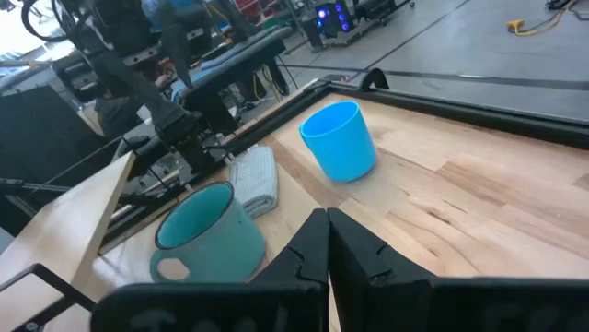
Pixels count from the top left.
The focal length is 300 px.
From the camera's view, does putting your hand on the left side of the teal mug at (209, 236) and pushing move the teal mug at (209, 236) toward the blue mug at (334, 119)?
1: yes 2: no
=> 1
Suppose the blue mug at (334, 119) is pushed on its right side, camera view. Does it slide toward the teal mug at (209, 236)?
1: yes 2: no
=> 1
